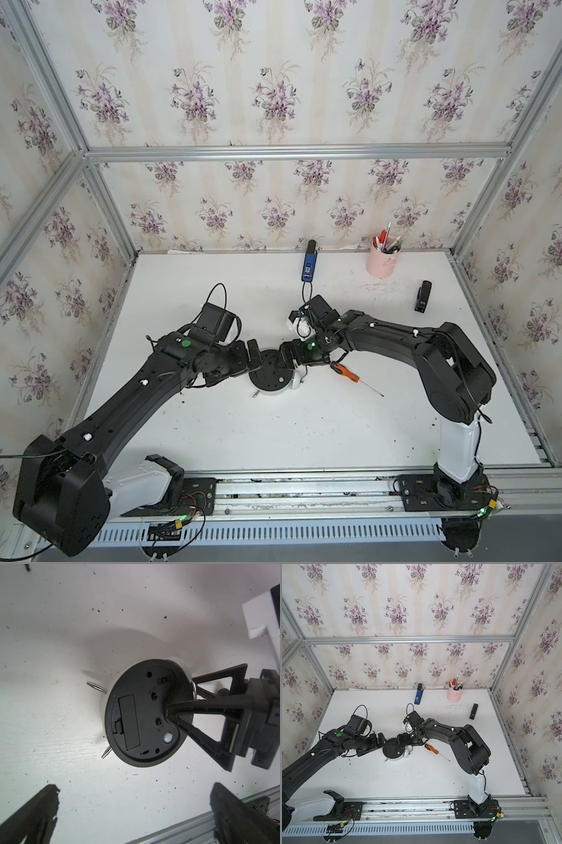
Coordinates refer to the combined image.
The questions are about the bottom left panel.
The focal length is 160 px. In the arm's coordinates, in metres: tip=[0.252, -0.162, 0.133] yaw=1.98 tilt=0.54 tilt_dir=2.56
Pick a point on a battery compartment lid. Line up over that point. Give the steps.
Battery compartment lid: pixel (129, 722)
Where the gripper would land: (91, 727)
Error right in the picture: about 0.030 m
Error up in the picture: about 0.016 m
Picture right, in the arm's axes = (cos(yaw), sin(yaw)) = (cos(1.98), sin(1.98)) = (-0.398, 0.917)
Picture up, in the arm's axes = (-sin(yaw), cos(yaw)) = (-0.917, -0.398)
Move = error right * picture right + error up * picture up = 0.030 * (-0.398, 0.917) + 0.016 * (-0.917, -0.398) = (-0.027, 0.021) m
New position = tip + move = (0.252, -0.162) + (-0.027, 0.021) = (0.225, -0.141) m
Distance to move = sqrt((-0.027)^2 + 0.021^2) = 0.034 m
Already lined up (within 0.02 m)? 0.034 >= 0.02, so no
